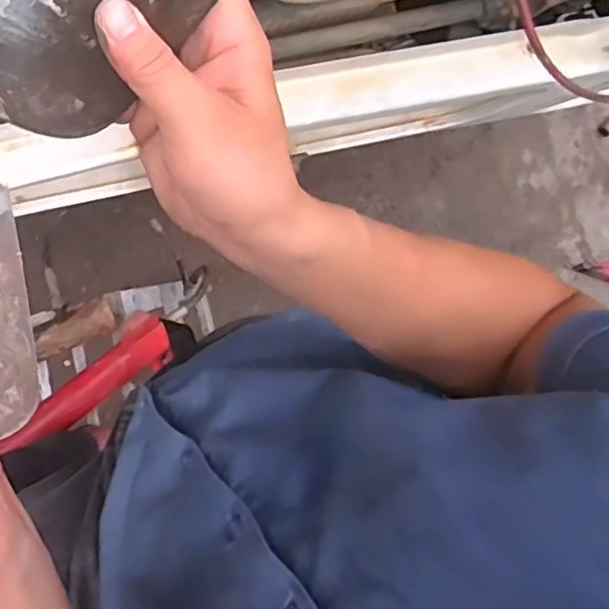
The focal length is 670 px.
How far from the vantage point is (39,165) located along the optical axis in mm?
1259

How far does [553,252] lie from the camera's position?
2.44 metres

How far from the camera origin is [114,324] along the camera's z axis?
44.22 inches

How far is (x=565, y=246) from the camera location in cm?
241.8

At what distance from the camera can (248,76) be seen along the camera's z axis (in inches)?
10.65

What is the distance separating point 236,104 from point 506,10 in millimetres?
1059

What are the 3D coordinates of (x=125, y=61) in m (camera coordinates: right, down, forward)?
(-0.071, -0.097, 0.250)

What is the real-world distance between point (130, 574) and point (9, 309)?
27.8 cm

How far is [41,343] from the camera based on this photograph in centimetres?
108.6

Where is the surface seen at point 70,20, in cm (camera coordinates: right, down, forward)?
(-9.5, -11.6, 24.8)

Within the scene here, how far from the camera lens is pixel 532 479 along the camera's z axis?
0.912 feet

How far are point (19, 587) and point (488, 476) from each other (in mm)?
201

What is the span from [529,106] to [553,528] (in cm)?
129.1

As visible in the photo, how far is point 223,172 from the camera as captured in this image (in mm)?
265

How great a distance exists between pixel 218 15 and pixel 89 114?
0.07m

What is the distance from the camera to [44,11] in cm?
24.1

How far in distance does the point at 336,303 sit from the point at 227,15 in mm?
154

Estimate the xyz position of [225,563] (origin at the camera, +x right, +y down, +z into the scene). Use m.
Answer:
(-0.045, 0.126, 0.367)
